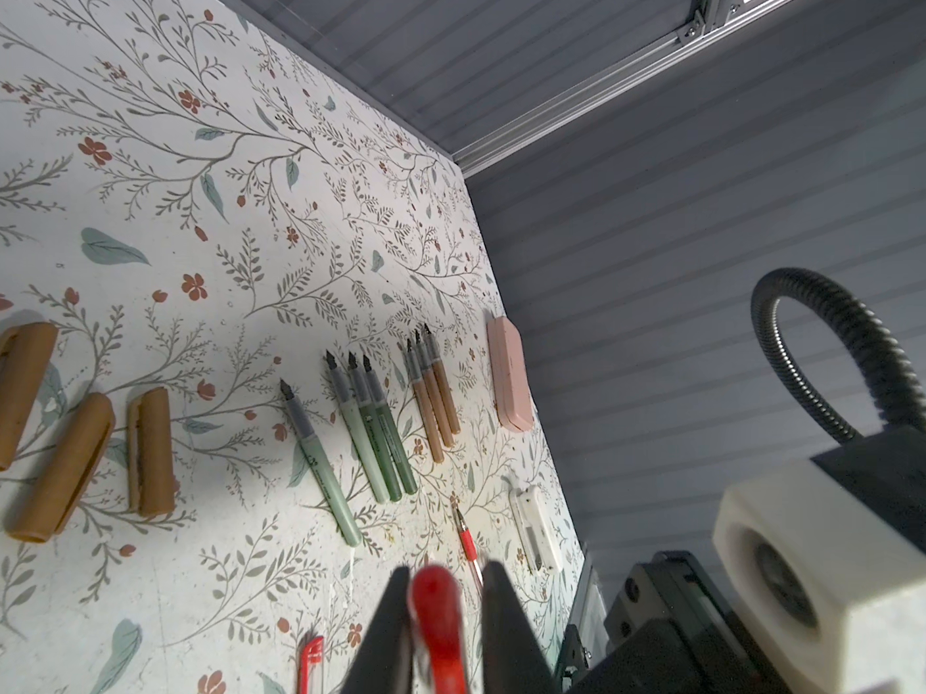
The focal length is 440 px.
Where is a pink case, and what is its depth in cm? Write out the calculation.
Location: (509, 378)
Endpoints: (498, 316), (518, 431)
Size in pixels = √((518 - 498)² + (431 - 316)²) = 117 px
True size ≈ 16.6 cm
Depth = focal length × true size / size in pixels = 440 × 16.6 / 117 = 62.4 cm
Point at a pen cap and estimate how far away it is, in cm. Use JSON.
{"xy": [434, 606], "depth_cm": 7.5}
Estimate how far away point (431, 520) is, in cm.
41.1
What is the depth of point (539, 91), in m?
0.75
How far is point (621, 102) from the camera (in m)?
0.76
